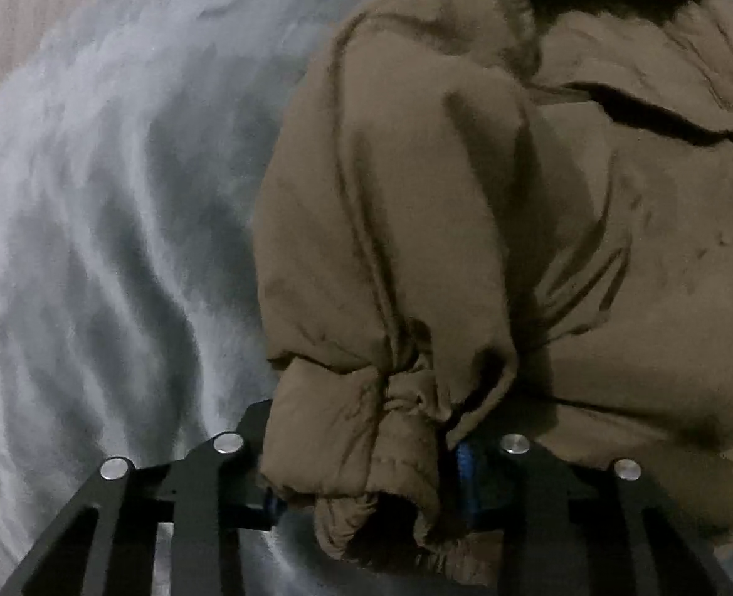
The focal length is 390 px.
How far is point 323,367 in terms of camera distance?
0.300 ft

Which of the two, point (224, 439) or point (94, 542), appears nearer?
point (94, 542)

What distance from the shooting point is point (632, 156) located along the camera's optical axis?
134 millimetres

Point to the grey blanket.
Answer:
(73, 228)

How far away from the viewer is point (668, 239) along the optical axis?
11.7 cm

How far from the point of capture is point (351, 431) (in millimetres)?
78

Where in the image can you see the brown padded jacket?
(555, 202)

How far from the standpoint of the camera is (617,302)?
0.110 metres

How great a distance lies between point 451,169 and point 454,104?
0.058 ft

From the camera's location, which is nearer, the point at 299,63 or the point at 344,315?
the point at 344,315

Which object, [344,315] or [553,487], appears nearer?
[553,487]

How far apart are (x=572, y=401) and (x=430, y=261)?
67 millimetres

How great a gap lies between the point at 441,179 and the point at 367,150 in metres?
0.018

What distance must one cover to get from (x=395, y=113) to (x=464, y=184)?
24 millimetres

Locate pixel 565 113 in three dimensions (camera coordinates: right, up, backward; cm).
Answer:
(9.0, 8.2, -14.2)

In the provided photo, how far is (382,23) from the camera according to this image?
11.5 cm

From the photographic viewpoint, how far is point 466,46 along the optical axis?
13.5cm

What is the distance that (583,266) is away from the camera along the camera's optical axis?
11.2 centimetres

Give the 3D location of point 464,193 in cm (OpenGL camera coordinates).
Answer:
(2.2, 2.3, -8.2)
